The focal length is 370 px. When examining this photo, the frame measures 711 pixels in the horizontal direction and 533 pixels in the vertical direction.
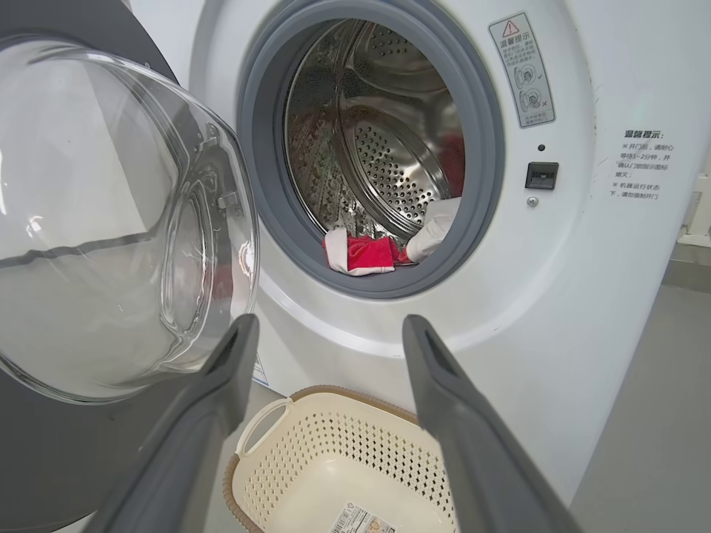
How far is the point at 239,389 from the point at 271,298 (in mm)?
513

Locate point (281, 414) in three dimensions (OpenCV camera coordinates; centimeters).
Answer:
(-11.7, 23.3, 54.7)

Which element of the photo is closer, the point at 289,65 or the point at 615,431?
the point at 289,65

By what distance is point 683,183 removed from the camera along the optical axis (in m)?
0.27

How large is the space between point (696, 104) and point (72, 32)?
448mm

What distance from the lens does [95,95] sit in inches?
10.32

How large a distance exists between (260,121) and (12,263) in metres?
0.36

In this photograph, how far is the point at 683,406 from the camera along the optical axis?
2.226ft

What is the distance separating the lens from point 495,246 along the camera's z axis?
0.38 metres

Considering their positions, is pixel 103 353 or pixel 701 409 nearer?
pixel 103 353

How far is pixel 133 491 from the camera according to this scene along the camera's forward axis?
0.176 feet

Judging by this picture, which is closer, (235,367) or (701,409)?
(235,367)

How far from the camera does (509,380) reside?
0.41 metres

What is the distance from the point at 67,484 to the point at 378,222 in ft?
2.42

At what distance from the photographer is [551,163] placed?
0.32 meters

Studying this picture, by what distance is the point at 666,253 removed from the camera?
0.29 m

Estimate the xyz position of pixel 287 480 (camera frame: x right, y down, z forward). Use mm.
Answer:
(-110, 348, 556)

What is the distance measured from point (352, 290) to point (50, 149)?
359 millimetres

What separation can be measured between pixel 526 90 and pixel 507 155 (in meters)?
0.05

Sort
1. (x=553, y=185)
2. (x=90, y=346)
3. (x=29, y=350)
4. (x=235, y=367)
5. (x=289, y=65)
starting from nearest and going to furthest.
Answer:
1. (x=235, y=367)
2. (x=29, y=350)
3. (x=90, y=346)
4. (x=553, y=185)
5. (x=289, y=65)

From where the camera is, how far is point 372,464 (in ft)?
1.90

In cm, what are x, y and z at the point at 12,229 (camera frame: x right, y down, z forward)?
(-20.6, -2.3, 19.7)

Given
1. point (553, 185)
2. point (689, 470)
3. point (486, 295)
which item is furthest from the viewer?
point (689, 470)
